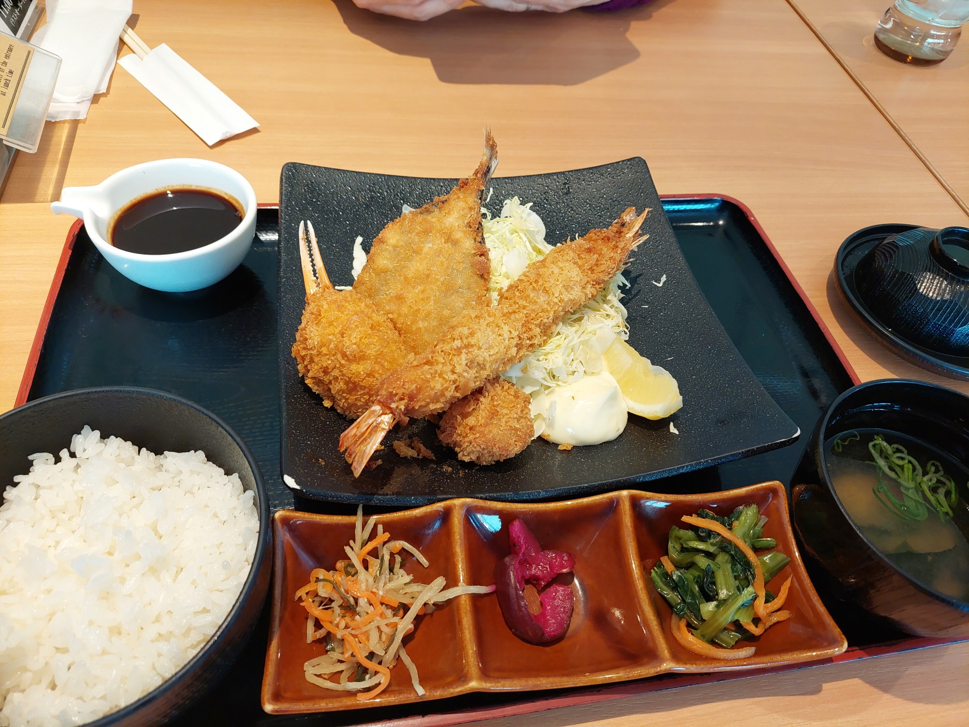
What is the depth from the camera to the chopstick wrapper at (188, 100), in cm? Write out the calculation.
Opposite edges: (118, 60), (257, 125)
Physical span across the line of sight ≈ 11.0 cm
Span in the image = √((257 - 118)² + (125 - 60)²) = 153 px
Focal length ≈ 670 px
Depth = focal length × physical span / span in the image = 670 × 11.0 / 153 = 48.2 cm
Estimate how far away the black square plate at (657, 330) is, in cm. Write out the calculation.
Opposite edges: (282, 441), (799, 431)
Physical span across the line of sight ≈ 27.4 cm
Span in the image = √((799 - 282)² + (441 - 431)²) = 517 px
Depth = focal length × physical span / span in the image = 670 × 27.4 / 517 = 35.5 cm
